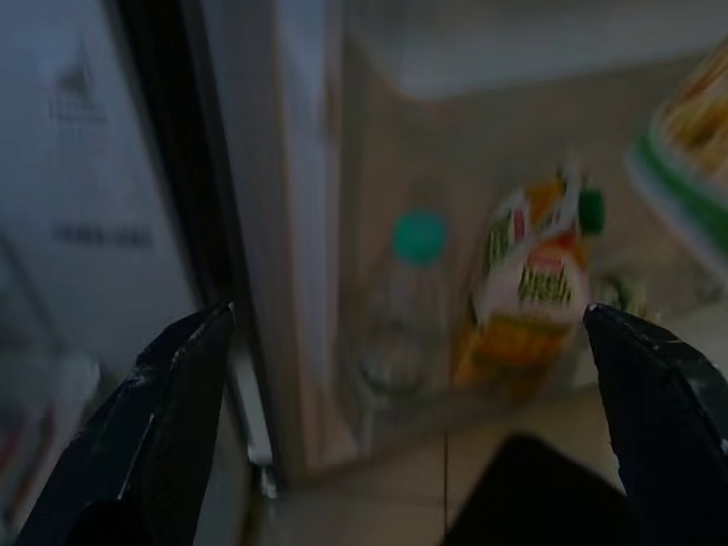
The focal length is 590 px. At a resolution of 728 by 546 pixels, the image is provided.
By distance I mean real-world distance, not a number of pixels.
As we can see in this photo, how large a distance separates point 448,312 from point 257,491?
1.556 feet

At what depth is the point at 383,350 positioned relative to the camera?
417mm

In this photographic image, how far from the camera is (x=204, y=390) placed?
3.73 inches

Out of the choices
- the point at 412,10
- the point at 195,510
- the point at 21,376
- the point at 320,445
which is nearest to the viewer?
the point at 195,510

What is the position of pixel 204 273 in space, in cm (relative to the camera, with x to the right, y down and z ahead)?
(-10.7, 0.0, 40.4)

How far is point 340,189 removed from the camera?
12.90 inches

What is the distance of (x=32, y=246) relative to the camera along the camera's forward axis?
38.3 cm

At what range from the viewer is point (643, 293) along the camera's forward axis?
0.517 meters

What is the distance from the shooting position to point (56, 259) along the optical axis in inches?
15.48

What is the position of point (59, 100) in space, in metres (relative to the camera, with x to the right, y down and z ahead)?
(-0.155, -0.088, 0.298)

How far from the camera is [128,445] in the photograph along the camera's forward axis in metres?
0.072

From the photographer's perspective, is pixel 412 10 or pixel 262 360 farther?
pixel 262 360

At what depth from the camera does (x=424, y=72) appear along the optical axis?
0.230 metres

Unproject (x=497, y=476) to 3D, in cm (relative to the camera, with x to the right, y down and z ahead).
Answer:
(18.1, 27.3, 79.9)

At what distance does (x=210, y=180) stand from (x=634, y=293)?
37.2 centimetres

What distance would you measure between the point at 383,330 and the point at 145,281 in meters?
0.167

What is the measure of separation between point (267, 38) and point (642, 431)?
0.239 m

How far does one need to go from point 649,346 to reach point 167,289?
1.230 ft

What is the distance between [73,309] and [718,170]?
0.426 meters

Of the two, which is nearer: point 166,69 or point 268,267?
point 166,69

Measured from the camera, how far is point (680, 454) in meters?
0.078

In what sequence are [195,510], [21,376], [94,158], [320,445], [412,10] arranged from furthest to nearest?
[320,445] → [21,376] → [94,158] → [412,10] → [195,510]

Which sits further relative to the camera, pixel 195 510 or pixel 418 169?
pixel 418 169
